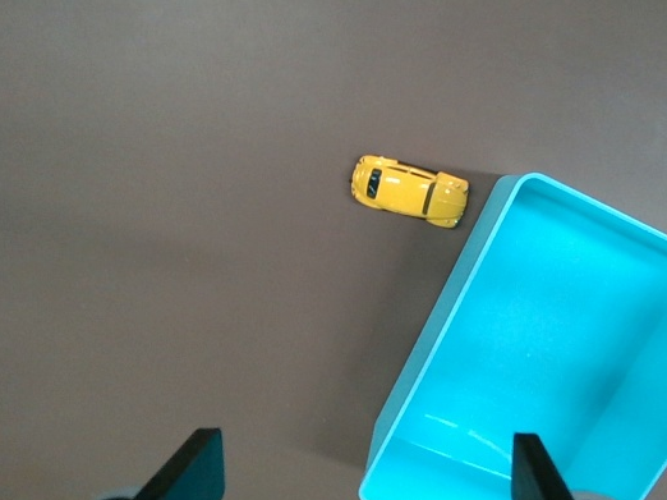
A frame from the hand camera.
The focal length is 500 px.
Does the yellow car have a width larger than 3 inches? (yes/no) No.
Longest side of the yellow car — how long? Around 4.1 inches.
How do the turquoise bin and the yellow car compare, which is closer to the camera? The yellow car.
